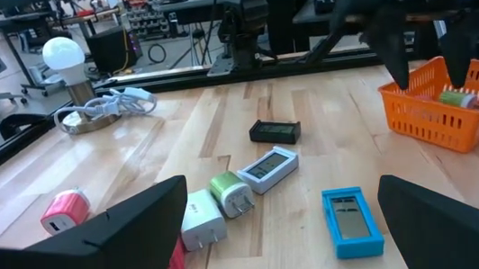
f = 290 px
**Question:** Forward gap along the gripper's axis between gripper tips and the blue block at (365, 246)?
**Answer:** approx. 7.4 cm

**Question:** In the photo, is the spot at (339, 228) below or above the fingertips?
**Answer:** below

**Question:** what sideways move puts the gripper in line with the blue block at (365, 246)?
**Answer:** 6.7 cm to the right

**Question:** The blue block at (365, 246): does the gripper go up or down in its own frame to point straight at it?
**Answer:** down

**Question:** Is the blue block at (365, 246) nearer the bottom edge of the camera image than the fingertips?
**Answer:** yes

